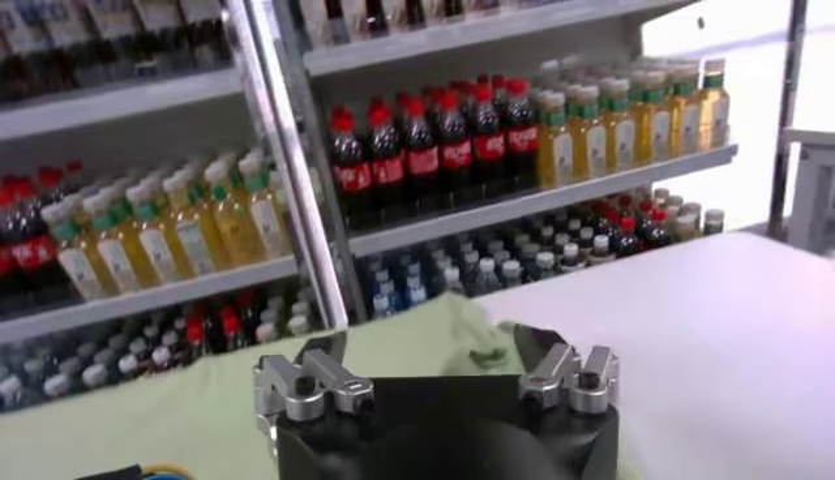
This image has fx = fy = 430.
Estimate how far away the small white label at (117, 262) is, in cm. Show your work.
Real size ≈ 10.7 cm
Endpoints: (106, 240), (132, 292)
Size in the image = √((132 - 106)² + (292 - 240)²) = 58 px
Distance from the camera = focal length · real size / size in the image = 430 · 10.7 / 58 = 79.3 cm
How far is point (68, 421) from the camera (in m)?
0.373
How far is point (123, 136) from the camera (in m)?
1.068
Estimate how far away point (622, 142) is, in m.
0.913
